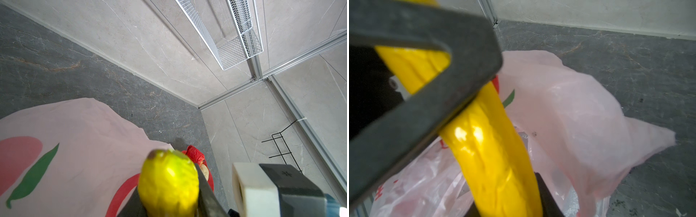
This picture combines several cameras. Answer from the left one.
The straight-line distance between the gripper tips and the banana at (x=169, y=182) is 4 centimetres.
